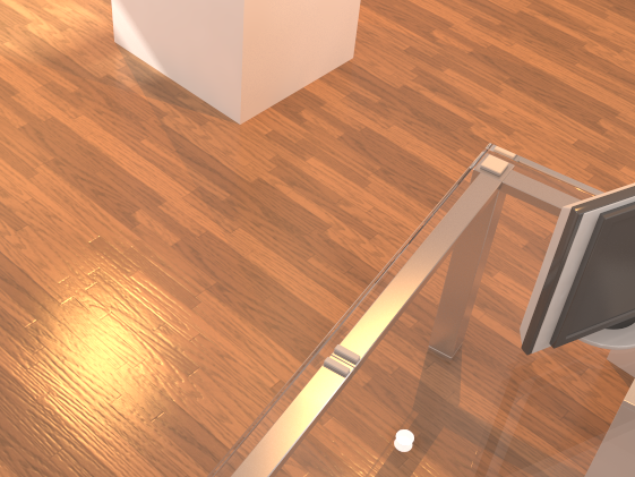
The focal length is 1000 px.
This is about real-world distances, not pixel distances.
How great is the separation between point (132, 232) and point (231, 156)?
19.6 inches

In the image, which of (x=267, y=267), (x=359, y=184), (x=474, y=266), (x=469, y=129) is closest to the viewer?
(x=474, y=266)

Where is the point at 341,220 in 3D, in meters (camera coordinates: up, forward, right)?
(0.06, 3.33, 0.08)

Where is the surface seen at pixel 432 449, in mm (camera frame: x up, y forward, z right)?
(-384, 1823, 211)

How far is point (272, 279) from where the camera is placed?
312cm

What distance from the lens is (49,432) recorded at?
8.70 ft

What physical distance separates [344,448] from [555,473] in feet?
1.26

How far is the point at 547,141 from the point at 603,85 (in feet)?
1.54

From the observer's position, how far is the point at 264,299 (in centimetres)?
305

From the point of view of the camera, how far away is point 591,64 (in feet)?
13.5

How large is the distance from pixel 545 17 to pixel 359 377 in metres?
2.84

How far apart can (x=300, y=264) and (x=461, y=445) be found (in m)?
1.41

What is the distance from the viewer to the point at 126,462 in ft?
8.55

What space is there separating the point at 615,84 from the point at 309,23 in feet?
4.18

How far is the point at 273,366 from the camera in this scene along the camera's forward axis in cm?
287

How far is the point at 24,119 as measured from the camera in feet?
11.7

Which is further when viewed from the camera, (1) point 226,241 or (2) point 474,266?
(1) point 226,241

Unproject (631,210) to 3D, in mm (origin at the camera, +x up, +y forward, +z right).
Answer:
(48, 1725, 534)

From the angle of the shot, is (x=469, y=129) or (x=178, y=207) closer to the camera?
(x=178, y=207)

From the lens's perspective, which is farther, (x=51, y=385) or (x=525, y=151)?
(x=525, y=151)

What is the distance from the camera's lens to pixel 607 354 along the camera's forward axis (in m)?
2.02

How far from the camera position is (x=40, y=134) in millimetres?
3524

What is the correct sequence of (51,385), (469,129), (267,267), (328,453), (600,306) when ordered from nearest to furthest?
(328,453) → (600,306) → (51,385) → (267,267) → (469,129)
